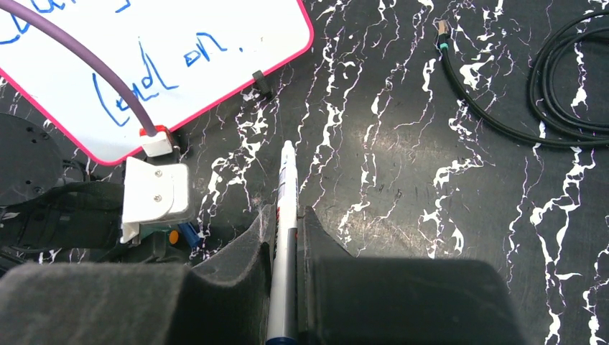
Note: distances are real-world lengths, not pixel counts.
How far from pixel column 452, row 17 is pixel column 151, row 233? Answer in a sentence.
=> The straight-line distance between pixel column 151, row 233 and pixel column 452, row 17 is 470 mm.
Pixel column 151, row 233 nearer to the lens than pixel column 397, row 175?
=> yep
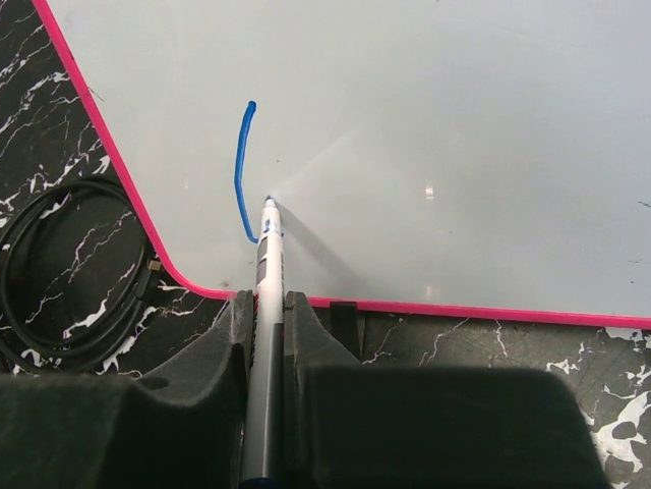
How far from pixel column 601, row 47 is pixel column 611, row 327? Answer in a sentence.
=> The straight-line distance between pixel column 611, row 327 and pixel column 601, row 47 is 117 mm.
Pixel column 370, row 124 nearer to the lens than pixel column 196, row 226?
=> yep
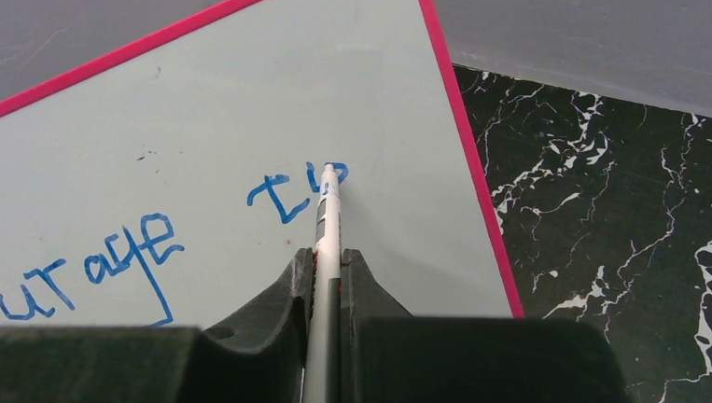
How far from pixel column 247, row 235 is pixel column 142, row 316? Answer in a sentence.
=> The straight-line distance between pixel column 142, row 316 and pixel column 247, row 235 is 79 mm.
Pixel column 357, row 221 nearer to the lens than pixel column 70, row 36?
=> yep
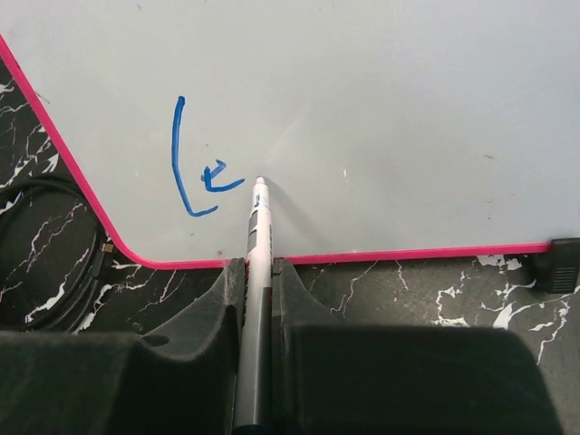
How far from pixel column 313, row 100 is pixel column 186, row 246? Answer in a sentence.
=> The straight-line distance between pixel column 186, row 246 and pixel column 313, row 100 is 120 mm.
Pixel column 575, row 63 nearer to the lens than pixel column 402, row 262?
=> yep
